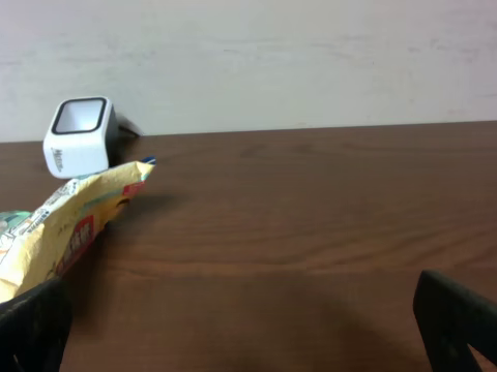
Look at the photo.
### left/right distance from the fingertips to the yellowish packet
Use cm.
left 14.6

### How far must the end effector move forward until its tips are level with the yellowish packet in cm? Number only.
13.3

